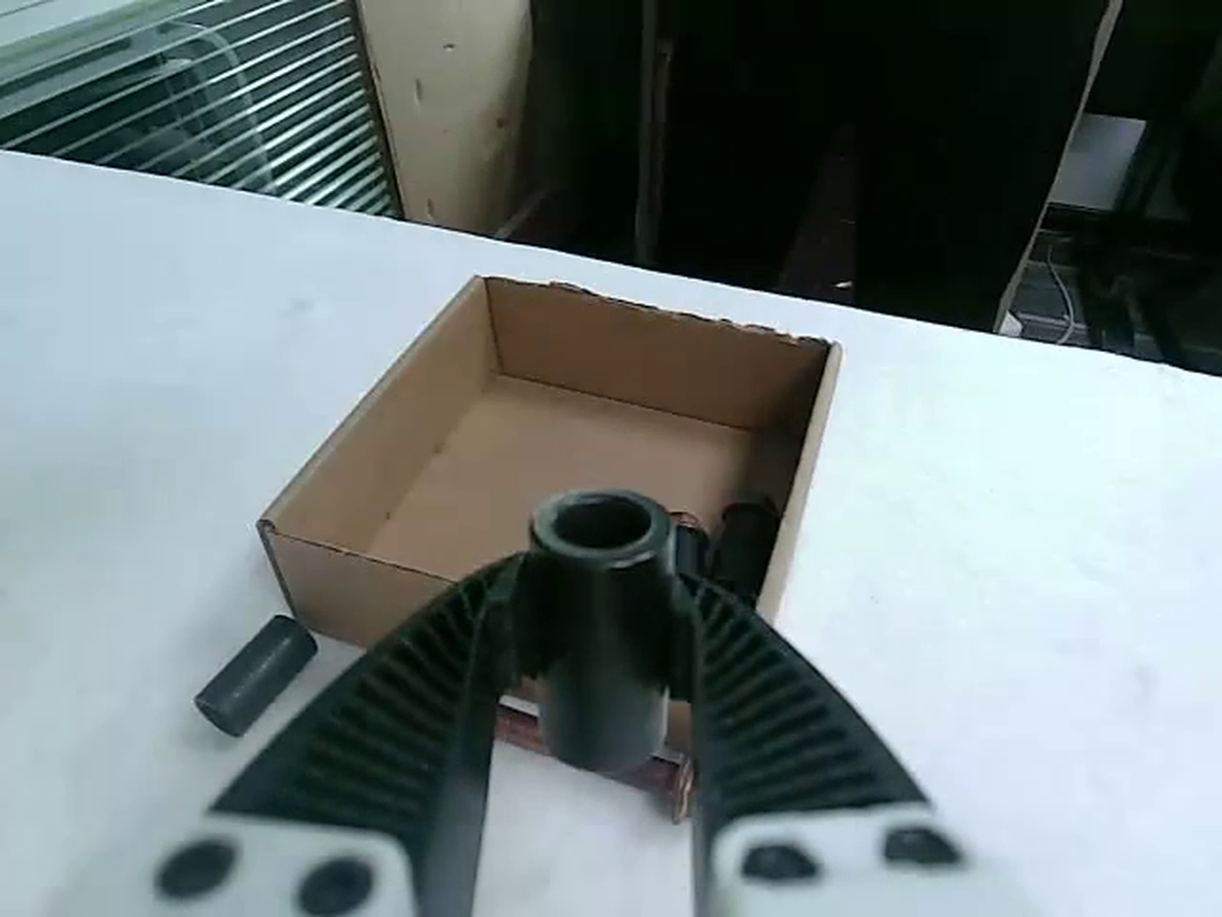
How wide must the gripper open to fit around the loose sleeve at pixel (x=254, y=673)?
1.8 cm
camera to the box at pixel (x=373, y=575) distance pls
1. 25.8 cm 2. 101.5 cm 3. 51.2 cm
1. 25.8 cm
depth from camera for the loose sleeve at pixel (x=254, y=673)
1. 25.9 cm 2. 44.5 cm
1. 25.9 cm
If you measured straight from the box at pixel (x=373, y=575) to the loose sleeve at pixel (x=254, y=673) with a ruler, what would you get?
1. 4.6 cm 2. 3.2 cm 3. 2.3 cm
1. 4.6 cm
